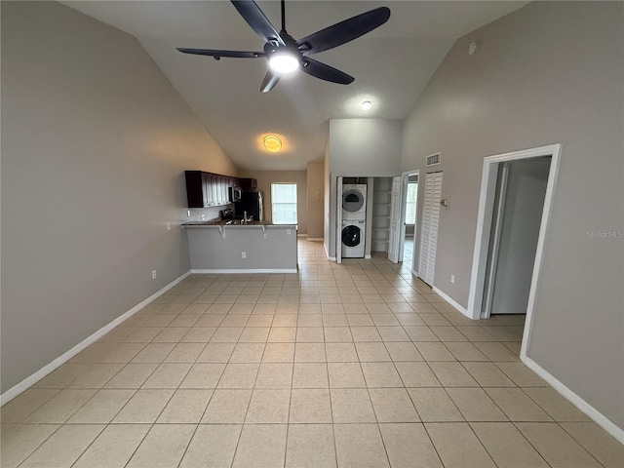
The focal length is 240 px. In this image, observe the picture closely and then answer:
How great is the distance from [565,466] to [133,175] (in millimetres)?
4576

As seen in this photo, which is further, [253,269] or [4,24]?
[253,269]

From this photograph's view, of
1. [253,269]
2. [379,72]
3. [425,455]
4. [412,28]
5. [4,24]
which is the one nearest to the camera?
[425,455]

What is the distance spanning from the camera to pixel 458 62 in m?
3.06

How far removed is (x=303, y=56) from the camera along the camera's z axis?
1941 mm

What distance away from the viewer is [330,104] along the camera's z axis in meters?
4.41

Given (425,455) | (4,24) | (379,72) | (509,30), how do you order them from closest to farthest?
1. (425,455)
2. (4,24)
3. (509,30)
4. (379,72)

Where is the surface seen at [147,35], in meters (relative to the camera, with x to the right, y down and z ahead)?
(-2.03, -2.46, 2.99)

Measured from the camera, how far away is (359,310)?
3221 mm

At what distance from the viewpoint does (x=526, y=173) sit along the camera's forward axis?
270 centimetres

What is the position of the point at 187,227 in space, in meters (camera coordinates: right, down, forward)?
(-2.28, -0.12, 4.42)

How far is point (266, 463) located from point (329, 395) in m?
0.62

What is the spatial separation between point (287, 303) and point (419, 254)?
2.56 m

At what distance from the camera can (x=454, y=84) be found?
10.4 feet

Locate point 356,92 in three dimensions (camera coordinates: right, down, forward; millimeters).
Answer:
(744, -2380, 4051)

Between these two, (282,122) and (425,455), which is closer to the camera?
(425,455)

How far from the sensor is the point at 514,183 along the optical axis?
271 cm

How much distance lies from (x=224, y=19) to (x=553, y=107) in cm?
332

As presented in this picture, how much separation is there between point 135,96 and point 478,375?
484cm

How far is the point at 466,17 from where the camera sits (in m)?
2.54

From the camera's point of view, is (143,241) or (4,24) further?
(143,241)

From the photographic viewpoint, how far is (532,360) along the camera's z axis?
2143mm

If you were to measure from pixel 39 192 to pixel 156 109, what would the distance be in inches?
83.1
